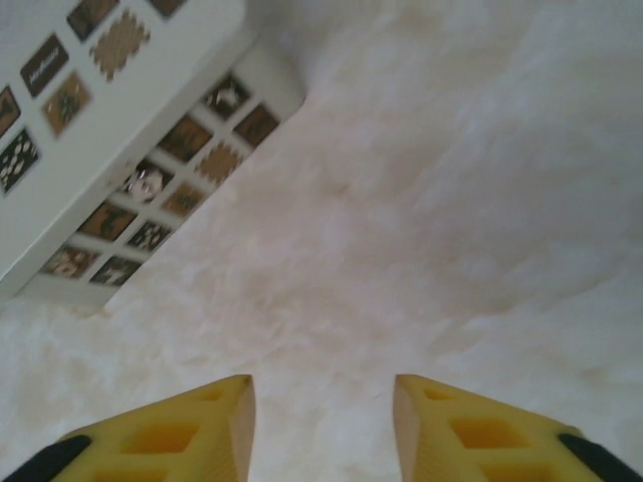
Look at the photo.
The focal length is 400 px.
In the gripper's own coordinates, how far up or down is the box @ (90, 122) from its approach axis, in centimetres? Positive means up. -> 3.7
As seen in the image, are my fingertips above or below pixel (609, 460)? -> above
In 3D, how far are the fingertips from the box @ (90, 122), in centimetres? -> 22.7
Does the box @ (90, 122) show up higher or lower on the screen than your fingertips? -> higher
